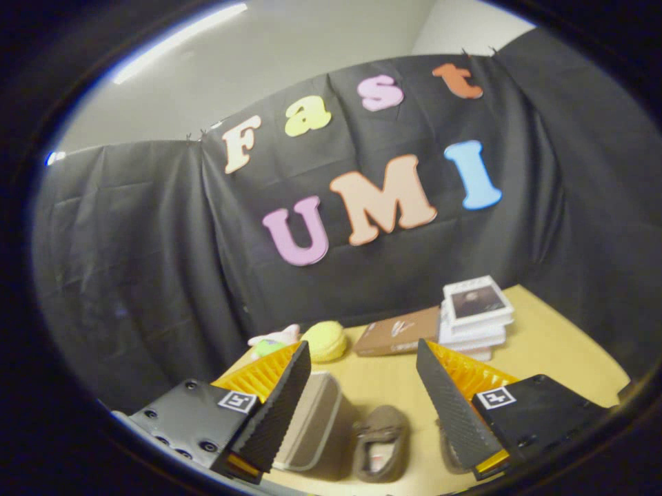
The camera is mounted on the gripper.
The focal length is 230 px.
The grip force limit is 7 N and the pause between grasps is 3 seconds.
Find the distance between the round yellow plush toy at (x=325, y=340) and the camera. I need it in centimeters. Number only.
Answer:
65.9
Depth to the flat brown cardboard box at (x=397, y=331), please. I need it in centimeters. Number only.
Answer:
62.7
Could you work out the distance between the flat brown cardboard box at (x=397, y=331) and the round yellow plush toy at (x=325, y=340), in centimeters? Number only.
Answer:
22.7
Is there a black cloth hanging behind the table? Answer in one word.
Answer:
Yes
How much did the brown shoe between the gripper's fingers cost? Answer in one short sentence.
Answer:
The photo can't tell us what the shoe cost.
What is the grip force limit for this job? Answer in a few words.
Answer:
7 N
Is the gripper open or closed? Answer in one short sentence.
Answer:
The gripper is open.
